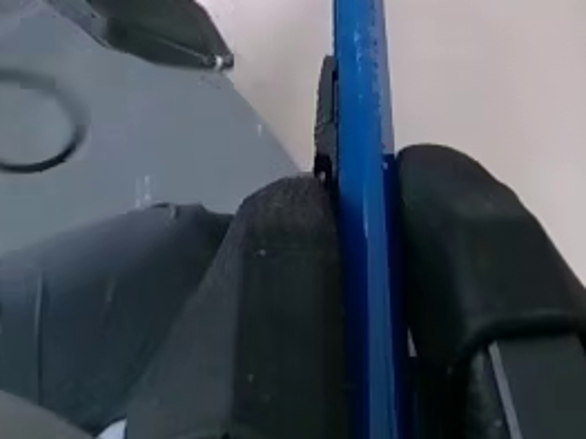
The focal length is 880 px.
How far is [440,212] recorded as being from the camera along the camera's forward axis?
0.246 feet

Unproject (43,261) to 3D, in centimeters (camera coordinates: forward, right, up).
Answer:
(80.1, -22.4, -3.6)

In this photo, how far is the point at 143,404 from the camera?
64mm

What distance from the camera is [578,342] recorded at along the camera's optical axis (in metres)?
0.06

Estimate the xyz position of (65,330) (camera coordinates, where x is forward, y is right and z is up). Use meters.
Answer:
(0.766, -0.193, -0.093)

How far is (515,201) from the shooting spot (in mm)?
78

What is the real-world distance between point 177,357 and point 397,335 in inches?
0.73

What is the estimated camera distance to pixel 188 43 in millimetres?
210

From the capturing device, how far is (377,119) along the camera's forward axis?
89 mm

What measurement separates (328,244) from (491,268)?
0.01 m

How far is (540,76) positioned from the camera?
0.25m

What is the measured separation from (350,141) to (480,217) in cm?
1.9

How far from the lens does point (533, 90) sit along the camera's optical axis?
0.25 meters

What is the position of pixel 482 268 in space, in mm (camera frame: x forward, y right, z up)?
(68, 15, -4)

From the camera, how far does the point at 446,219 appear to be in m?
0.07
